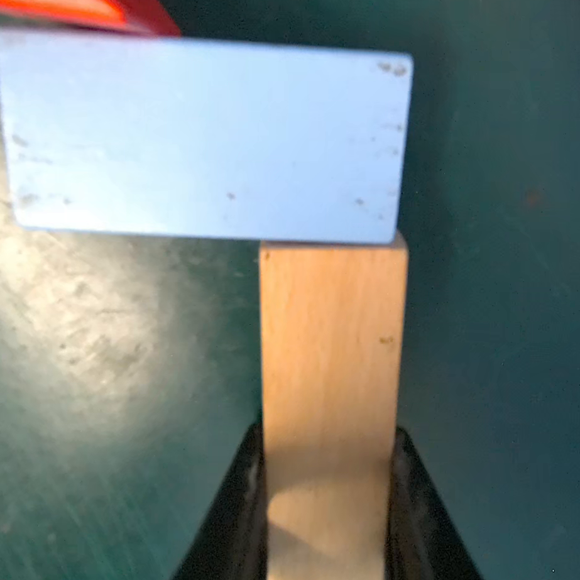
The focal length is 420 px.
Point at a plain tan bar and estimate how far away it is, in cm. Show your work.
Position in the image: (333, 344)
Opposite edges: (263, 420), (395, 418)
Size in pixels = √((395 - 263)² + (420 - 418)²) = 132 px
Actual size ≈ 2.4 cm
Depth = focal length · actual size / size in pixels = 420 · 2.4 / 132 = 7.6 cm
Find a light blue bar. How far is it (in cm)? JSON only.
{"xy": [207, 140], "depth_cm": 6.4}
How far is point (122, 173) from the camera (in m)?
0.065
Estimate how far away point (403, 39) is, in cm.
7.7
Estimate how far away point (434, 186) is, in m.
0.084
